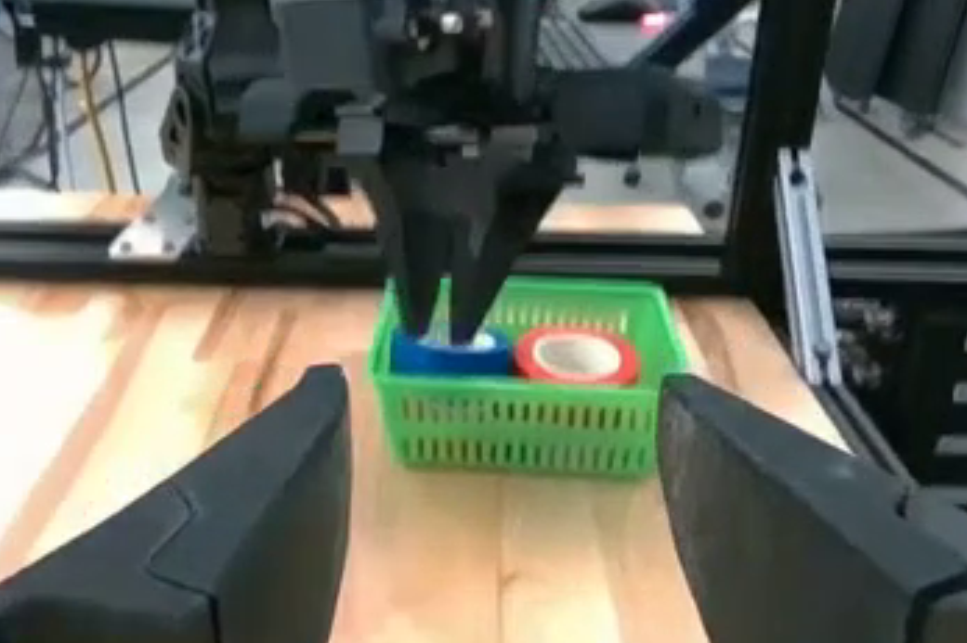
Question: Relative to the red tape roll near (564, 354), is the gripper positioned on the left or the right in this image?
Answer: left

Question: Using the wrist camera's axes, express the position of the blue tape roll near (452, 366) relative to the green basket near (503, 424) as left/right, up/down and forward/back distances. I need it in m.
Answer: left by 0.024m, up by 0.027m, forward by 0.017m

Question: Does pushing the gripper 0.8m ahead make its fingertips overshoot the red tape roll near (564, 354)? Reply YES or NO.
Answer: YES

